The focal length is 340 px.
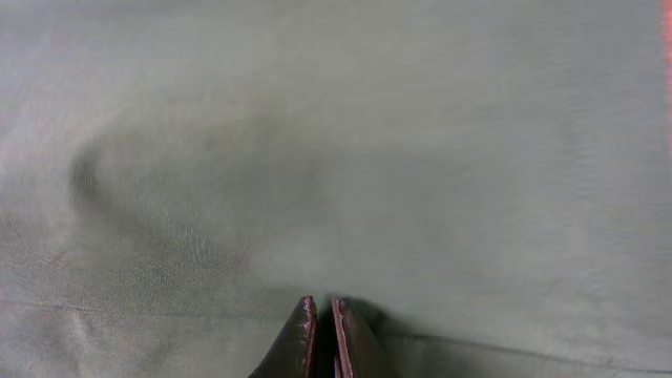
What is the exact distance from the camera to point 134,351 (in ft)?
0.358

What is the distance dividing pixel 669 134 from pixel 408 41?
71 millimetres

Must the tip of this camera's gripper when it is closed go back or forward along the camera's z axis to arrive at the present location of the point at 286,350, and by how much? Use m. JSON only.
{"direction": "back", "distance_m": 0.031}

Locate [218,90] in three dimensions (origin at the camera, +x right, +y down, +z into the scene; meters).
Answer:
(-0.040, -0.034, 0.119)

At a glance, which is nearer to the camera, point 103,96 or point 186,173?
point 186,173

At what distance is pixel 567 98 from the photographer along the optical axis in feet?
0.302

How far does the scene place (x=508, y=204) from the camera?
8.9 cm

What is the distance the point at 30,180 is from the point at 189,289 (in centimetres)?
9.2

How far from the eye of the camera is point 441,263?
91 mm

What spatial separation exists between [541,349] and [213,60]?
13.3 centimetres

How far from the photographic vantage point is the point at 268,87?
0.373 ft

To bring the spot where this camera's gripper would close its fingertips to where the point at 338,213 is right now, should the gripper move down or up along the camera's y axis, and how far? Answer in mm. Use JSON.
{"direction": "up", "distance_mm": 27}

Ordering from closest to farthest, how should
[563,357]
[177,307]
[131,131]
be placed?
[563,357] < [177,307] < [131,131]

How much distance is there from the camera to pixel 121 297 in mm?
114

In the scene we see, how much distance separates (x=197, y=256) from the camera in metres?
0.108

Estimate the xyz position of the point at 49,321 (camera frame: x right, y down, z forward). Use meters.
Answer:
(-0.102, 0.048, 0.121)

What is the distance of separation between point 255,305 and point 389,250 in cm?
4.3

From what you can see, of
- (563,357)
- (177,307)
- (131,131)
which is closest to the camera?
(563,357)

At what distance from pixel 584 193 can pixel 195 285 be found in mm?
114

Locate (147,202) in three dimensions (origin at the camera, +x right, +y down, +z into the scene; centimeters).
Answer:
(-6.5, 0.5, 11.8)

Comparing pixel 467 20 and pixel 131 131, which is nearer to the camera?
pixel 467 20

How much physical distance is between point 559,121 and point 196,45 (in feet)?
0.396

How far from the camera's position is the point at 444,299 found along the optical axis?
0.292 feet

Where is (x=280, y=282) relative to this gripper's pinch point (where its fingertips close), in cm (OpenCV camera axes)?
(-1.5, -0.7, 0.5)

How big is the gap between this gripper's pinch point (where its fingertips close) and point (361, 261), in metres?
0.016

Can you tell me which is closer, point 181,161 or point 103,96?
point 181,161

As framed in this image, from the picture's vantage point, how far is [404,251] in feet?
0.306
